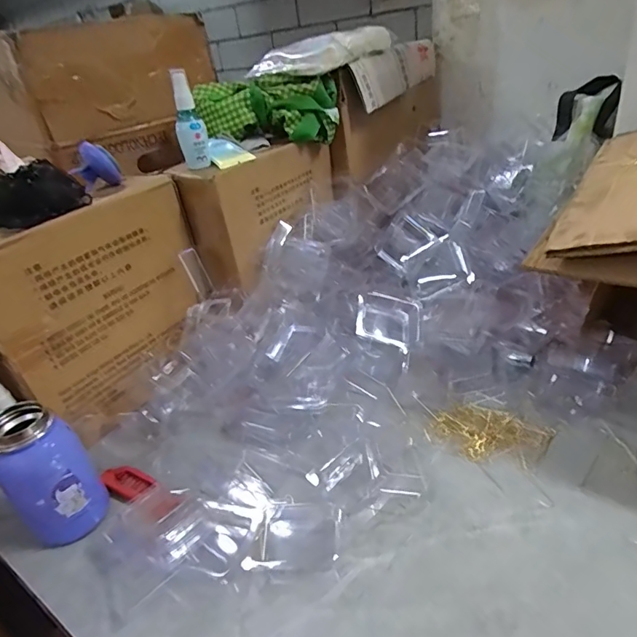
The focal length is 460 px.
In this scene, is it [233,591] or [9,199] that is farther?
[9,199]

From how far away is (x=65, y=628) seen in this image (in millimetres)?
407

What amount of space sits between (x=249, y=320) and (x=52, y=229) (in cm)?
25.6

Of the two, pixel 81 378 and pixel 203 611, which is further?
pixel 81 378

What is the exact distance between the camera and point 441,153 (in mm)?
765

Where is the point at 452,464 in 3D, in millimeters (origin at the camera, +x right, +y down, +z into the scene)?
(145, 158, 495)

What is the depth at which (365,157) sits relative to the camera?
840 millimetres

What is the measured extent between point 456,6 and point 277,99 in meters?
0.486

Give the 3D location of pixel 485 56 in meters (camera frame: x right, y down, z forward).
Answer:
(0.329, -0.512, 0.918)

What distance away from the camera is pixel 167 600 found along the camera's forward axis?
40.3cm

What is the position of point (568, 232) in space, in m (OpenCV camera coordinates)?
(0.254, -0.087, 0.469)

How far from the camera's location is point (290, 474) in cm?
50.9

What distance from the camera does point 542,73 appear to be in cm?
86.7

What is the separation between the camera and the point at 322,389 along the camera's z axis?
23.13 inches

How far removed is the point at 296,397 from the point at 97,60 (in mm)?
615

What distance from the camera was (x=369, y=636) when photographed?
0.362m

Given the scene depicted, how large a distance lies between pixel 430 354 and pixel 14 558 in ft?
1.723

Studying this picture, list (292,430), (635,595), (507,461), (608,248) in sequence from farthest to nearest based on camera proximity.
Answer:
(292,430) → (507,461) → (608,248) → (635,595)

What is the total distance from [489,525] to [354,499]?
0.437ft

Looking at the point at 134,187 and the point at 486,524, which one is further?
the point at 134,187

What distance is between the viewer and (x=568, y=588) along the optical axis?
0.373m

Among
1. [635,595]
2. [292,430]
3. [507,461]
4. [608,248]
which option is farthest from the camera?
[292,430]

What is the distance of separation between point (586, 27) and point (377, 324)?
0.669m
